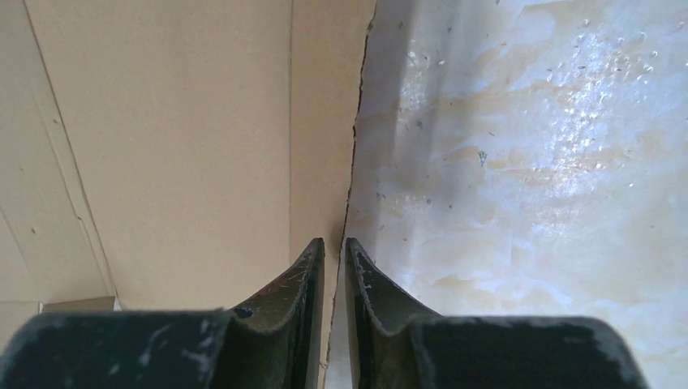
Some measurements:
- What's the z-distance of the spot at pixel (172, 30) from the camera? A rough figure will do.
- Roughly 17 centimetres.
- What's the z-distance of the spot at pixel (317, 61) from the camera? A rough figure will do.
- Roughly 16 centimetres.
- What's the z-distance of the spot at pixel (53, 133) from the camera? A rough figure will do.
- Roughly 22 centimetres.
